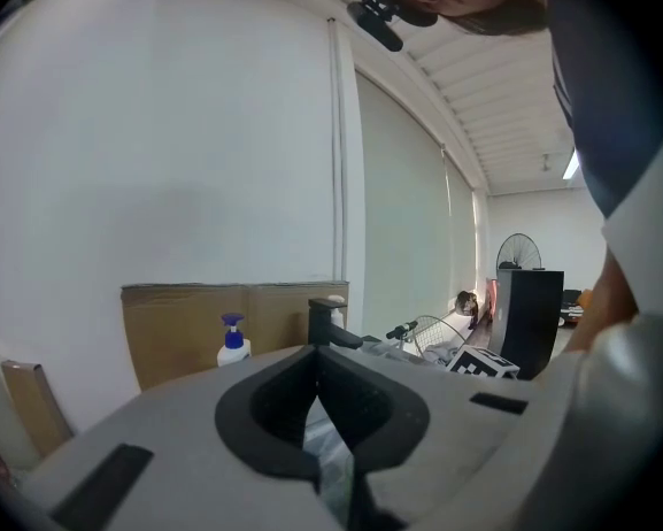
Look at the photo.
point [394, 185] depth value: 113.2 cm
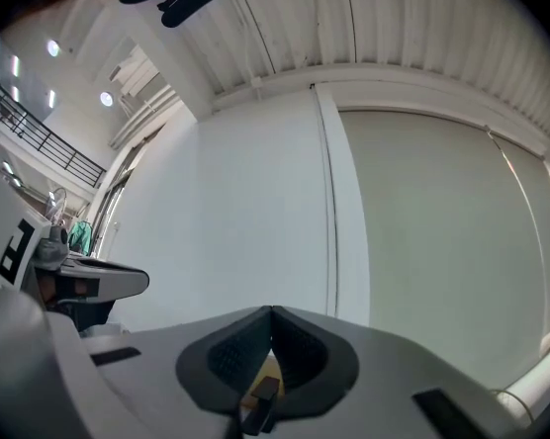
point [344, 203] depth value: 49.9 cm
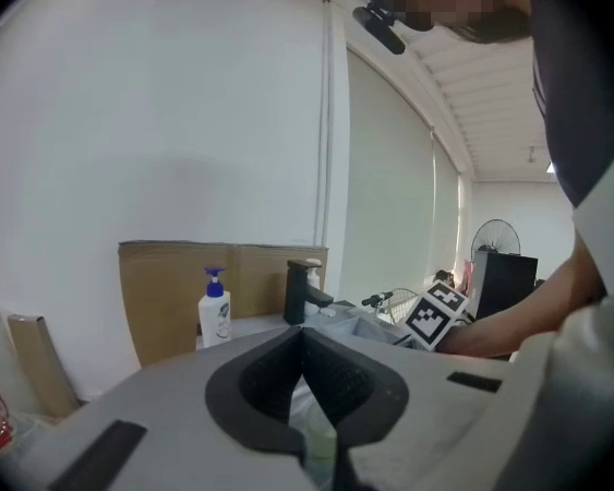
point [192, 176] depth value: 35.9 cm
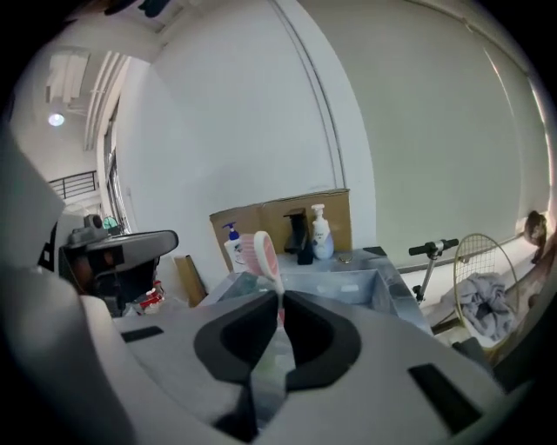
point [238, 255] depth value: 40.1 cm
